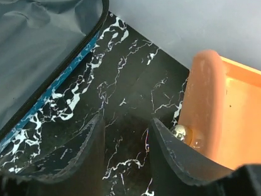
[request] How much approach distance remains between the fingertips and the tub at column 239, row 107?
A. 4 centimeters
B. 1 centimeter
C. 8 centimeters
D. 2 centimeters
[reply] C
[request] how far is the tub at column 239, row 107 off the gripper centerline, left or right?
A. left: 12 centimeters
B. right: 12 centimeters
[reply] B
